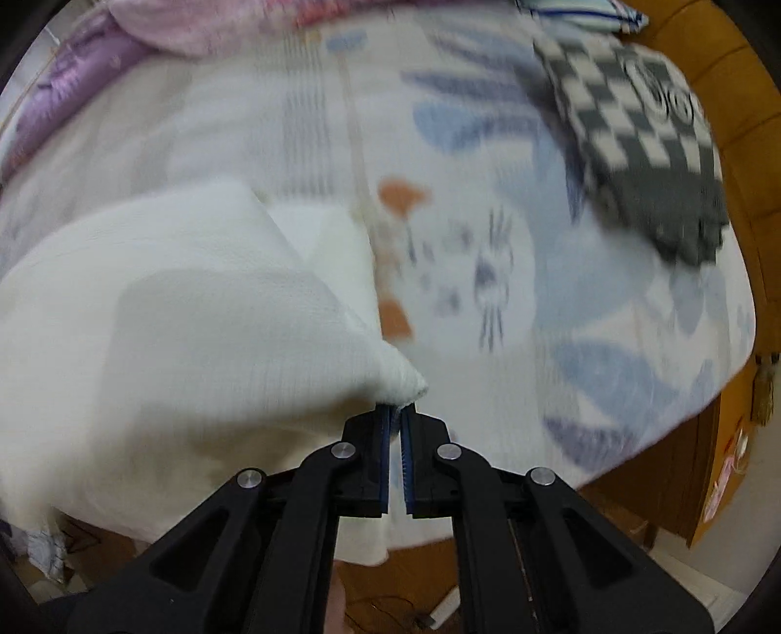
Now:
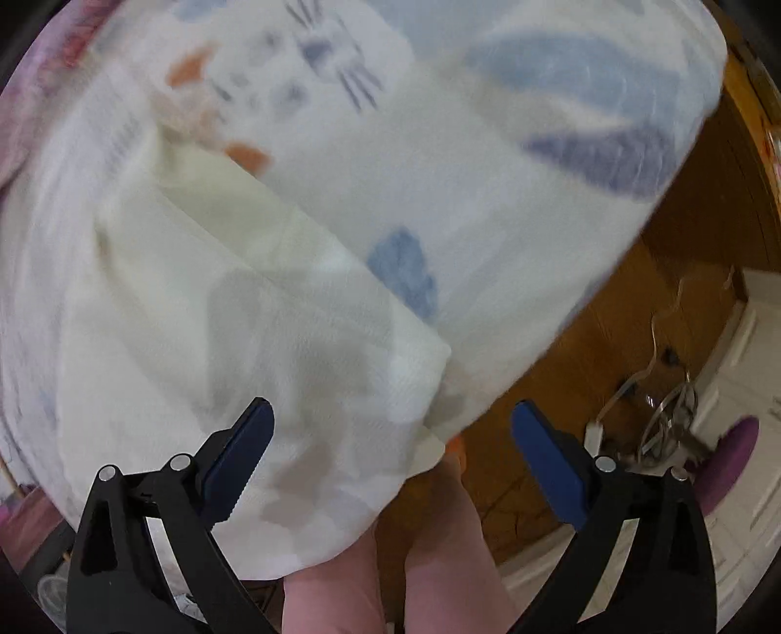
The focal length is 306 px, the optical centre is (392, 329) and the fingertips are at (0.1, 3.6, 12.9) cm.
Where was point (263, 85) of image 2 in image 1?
[441, 274]
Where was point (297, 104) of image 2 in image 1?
[450, 310]
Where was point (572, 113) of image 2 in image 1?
[584, 408]
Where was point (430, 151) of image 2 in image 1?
[496, 397]
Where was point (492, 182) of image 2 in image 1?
[510, 434]
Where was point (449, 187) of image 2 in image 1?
[487, 425]
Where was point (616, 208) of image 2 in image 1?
[569, 473]
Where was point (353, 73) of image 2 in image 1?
[493, 315]
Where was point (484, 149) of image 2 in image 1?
[524, 410]
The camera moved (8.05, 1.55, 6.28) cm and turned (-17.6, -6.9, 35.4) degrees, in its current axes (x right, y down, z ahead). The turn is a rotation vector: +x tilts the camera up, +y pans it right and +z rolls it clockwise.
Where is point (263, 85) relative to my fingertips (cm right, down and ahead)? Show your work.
Same point in image 1: (441, 274)
Lens distortion: too large to triangulate
Depth ≈ 17.1 cm
Right of the camera ≈ -10.5 cm
Down from the camera ≈ -19.8 cm
From the fingertips = (right, down, depth) − fingertips = (-10.5, -19.8, 17.1) − (0.1, 3.6, 12.9) = (-10.6, -23.4, 4.2) cm
Would the fingertips close on that exact spot? no
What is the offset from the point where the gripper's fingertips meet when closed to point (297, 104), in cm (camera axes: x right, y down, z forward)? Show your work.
Same point in image 1: (450, 310)
Lens distortion: too large to triangulate
Depth ≈ 17.6 cm
Right of the camera ≈ -7.2 cm
Down from the camera ≈ -17.1 cm
From the fingertips = (right, down, depth) − fingertips = (-7.2, -17.1, 17.6) − (0.1, 3.6, 12.9) = (-7.3, -20.7, 4.7) cm
Would the fingertips close on that exact spot? no
